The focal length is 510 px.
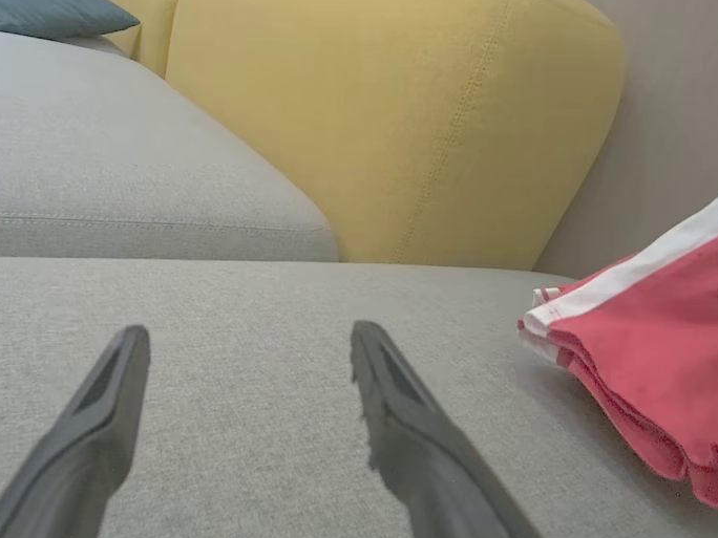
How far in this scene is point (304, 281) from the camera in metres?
0.42

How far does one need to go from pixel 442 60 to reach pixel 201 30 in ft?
2.73

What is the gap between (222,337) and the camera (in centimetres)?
30.0

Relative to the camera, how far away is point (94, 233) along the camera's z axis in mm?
489

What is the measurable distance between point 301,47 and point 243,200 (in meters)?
0.38

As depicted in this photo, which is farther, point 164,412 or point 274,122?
point 274,122

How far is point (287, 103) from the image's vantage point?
2.946 feet

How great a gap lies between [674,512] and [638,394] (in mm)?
65

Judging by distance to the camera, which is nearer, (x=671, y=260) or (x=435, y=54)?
(x=671, y=260)

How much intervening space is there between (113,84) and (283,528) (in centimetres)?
97.2

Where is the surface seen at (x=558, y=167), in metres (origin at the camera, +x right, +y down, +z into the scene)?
(0.263, -0.136, 0.767)

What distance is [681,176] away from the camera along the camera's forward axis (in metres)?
0.77

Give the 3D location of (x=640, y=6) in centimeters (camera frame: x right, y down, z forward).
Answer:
(38.4, -36.4, 80.8)

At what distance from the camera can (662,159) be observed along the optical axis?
784 millimetres

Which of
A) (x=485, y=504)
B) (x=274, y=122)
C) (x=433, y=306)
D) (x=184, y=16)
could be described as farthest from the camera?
(x=184, y=16)

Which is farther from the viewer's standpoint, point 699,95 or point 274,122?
point 274,122

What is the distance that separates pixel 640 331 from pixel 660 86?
0.57 metres

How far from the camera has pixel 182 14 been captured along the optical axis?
134.2 centimetres

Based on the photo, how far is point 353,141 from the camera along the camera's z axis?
757 mm

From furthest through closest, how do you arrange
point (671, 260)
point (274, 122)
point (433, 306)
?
1. point (274, 122)
2. point (433, 306)
3. point (671, 260)

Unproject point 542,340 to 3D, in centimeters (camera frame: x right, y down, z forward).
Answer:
(11.5, 4.7, 35.8)

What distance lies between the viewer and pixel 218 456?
21.6cm

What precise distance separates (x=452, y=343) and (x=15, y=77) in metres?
0.82
